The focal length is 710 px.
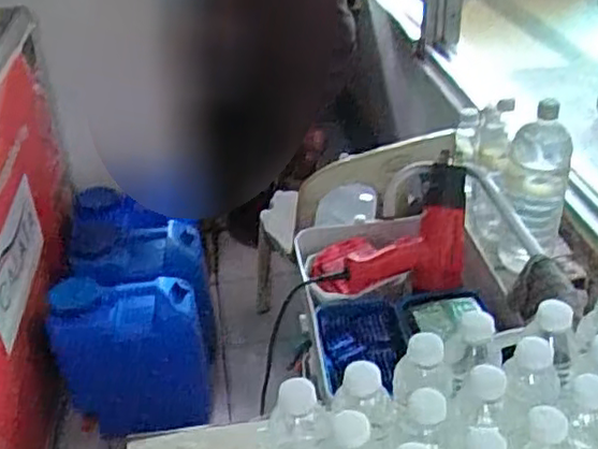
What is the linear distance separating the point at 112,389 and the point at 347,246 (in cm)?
83.6

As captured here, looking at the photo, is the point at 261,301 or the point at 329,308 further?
the point at 261,301

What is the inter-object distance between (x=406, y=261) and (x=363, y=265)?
0.220 feet

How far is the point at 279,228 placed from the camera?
1841 mm

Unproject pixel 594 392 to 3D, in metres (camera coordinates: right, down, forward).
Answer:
(0.254, 0.145, 0.614)

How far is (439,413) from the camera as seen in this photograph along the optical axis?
596mm

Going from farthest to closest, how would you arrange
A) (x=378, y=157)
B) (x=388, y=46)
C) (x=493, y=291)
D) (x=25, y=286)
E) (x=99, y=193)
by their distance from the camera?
1. (x=388, y=46)
2. (x=99, y=193)
3. (x=25, y=286)
4. (x=378, y=157)
5. (x=493, y=291)

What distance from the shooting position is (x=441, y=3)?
1899mm

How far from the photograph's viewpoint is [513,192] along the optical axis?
3.811ft

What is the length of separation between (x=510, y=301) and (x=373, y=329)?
0.201 meters

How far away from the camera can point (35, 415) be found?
5.309ft

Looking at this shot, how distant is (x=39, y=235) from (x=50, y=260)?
0.221 feet

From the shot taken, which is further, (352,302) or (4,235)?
(4,235)

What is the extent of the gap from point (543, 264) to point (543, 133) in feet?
0.700

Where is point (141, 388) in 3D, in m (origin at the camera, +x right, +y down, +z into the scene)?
(-0.387, 0.402, 1.725)

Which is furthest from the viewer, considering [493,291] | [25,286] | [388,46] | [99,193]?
[388,46]

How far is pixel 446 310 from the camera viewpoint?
3.496 feet

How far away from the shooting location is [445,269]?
1.096m

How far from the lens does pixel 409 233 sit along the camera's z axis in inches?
44.89

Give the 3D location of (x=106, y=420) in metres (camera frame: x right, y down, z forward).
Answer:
(-0.474, 0.484, 1.733)

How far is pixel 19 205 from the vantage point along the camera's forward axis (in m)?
1.574

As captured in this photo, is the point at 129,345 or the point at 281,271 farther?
the point at 281,271

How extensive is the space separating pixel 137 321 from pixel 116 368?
14.4cm
